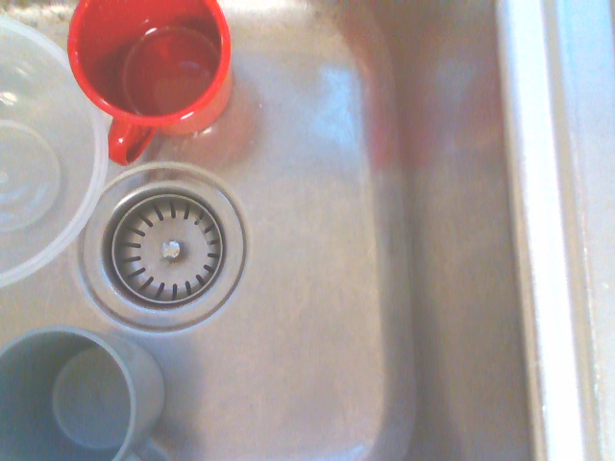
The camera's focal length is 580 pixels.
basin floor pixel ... [318, 288]
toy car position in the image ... Not in view
